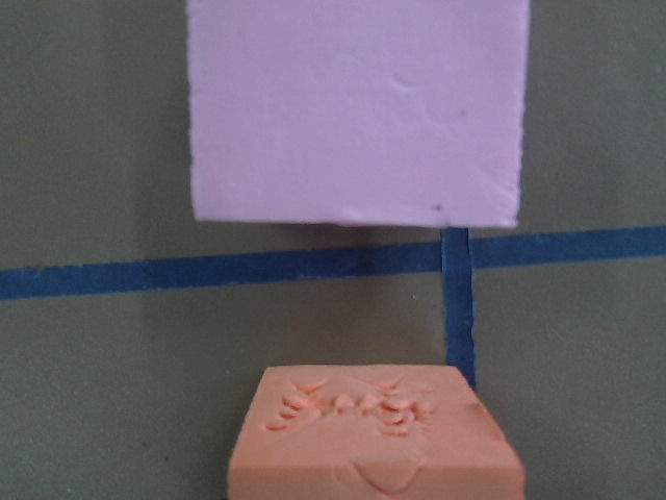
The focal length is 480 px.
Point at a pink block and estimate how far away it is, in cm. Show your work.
Position in the image: (343, 111)
Edges: (191, 113), (521, 113)
Size in pixels = 521 - 191 = 330 px
Actual size ~ 6.1 cm
Distance = focal length * actual size / size in pixels = 480 * 6.1 / 330 = 8.9 cm
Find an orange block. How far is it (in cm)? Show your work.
Position in the image: (378, 431)
Edges: (240, 432), (502, 432)
Size in pixels = 502 - 240 = 262 px
Actual size ~ 6.1 cm
Distance = focal length * actual size / size in pixels = 480 * 6.1 / 262 = 11.2 cm
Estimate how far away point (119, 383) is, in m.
0.158
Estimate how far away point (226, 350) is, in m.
0.156
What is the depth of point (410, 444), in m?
0.109
